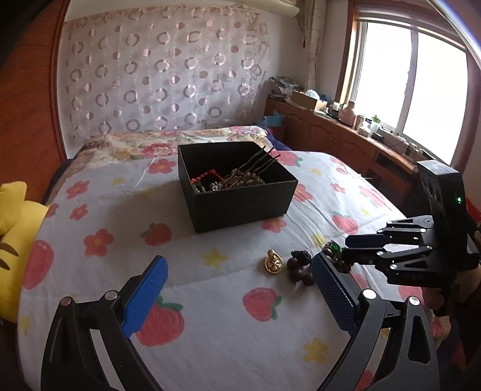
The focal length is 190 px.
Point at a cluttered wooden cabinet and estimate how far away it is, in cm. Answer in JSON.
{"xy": [346, 132], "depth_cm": 123.0}
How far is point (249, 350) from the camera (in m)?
0.11
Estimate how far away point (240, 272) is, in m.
0.17
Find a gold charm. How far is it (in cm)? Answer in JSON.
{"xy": [273, 265], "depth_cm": 18.0}
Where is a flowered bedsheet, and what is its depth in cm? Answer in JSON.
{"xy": [210, 331], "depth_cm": 12.4}
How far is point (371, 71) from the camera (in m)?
1.17
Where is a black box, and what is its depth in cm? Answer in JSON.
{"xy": [240, 207], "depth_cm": 20.5}
